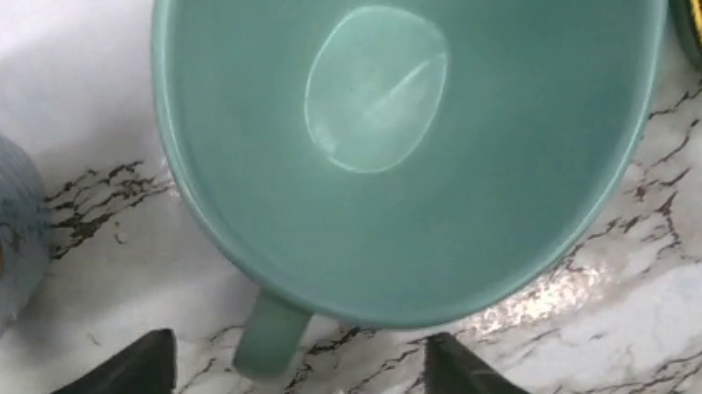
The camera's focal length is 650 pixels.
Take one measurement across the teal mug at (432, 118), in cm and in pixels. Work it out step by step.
Physical span ≈ 8.7 cm
Edges: (158, 118), (642, 118)
Span in pixels = 642 − 158 = 484 px
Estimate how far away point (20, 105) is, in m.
0.167
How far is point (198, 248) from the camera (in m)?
0.176
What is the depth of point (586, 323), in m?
0.185
